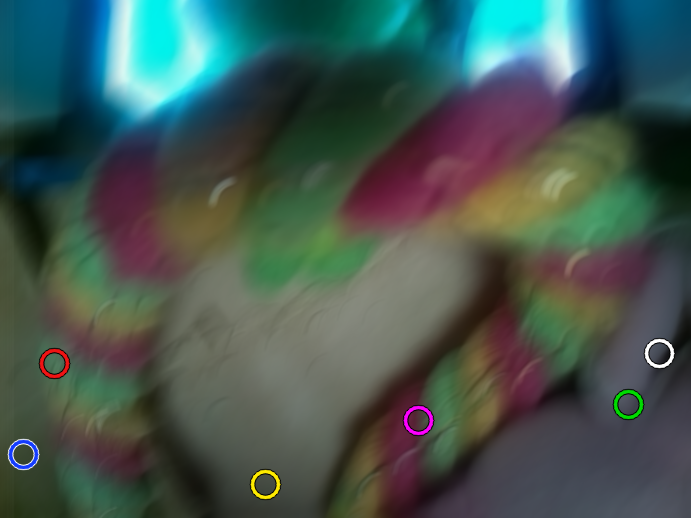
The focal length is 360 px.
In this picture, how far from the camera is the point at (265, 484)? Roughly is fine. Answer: 9 centimetres
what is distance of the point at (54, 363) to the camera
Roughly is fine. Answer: 7 centimetres
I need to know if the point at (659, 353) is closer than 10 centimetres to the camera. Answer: Yes
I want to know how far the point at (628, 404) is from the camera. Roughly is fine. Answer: 6 centimetres
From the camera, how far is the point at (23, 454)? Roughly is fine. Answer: 8 centimetres
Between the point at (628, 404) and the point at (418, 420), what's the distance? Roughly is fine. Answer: 4 centimetres
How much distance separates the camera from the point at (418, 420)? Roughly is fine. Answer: 7 centimetres
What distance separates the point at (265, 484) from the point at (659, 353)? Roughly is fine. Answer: 9 centimetres
